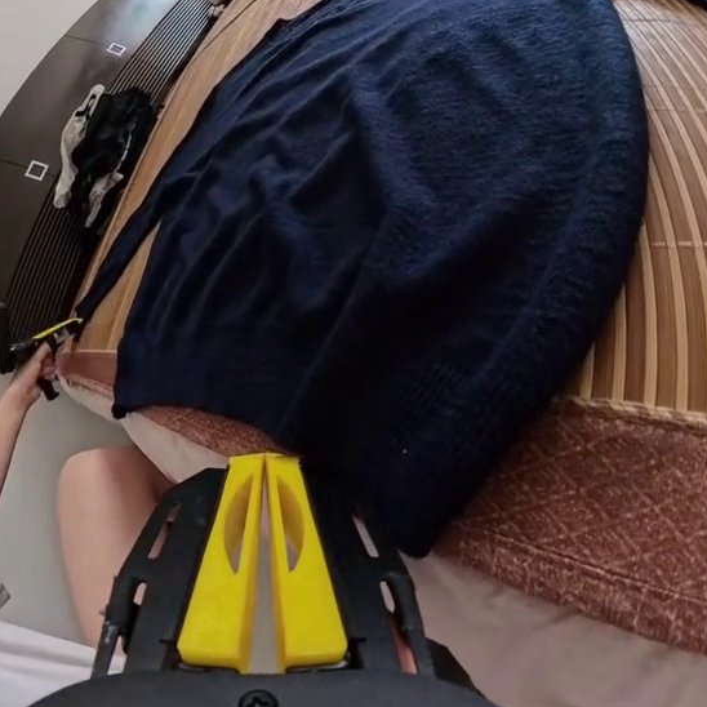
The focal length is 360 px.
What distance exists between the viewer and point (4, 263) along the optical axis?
96.2cm

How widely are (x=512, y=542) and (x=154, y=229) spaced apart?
649 mm

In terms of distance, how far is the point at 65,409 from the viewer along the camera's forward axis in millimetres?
1111

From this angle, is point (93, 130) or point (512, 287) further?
point (93, 130)

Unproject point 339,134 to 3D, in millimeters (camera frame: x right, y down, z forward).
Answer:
(-3, -178, 274)

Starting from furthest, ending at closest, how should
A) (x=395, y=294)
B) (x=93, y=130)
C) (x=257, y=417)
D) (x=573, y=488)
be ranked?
(x=93, y=130)
(x=257, y=417)
(x=395, y=294)
(x=573, y=488)

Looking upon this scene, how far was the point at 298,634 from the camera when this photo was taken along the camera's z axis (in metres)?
0.052

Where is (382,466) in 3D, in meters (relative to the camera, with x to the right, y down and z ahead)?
(0.015, 0.051, 0.163)

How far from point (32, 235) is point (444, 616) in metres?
1.701

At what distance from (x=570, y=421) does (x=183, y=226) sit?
441 mm

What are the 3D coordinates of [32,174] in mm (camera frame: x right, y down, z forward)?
(-1245, -828, 1026)

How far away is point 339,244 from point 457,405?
0.429ft

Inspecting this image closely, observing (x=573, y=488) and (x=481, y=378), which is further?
(x=481, y=378)

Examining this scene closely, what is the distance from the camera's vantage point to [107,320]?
1.823 ft

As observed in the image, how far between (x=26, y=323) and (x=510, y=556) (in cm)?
161.9

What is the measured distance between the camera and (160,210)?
1.725ft

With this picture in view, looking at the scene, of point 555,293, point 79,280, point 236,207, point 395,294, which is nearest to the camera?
point 555,293

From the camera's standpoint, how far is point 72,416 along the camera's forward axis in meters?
1.119

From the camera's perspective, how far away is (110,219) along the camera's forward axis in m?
1.039

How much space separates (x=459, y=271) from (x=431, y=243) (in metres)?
0.023

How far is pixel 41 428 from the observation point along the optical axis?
994 mm

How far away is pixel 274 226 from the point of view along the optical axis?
0.867 ft

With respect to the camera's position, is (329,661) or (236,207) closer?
(329,661)
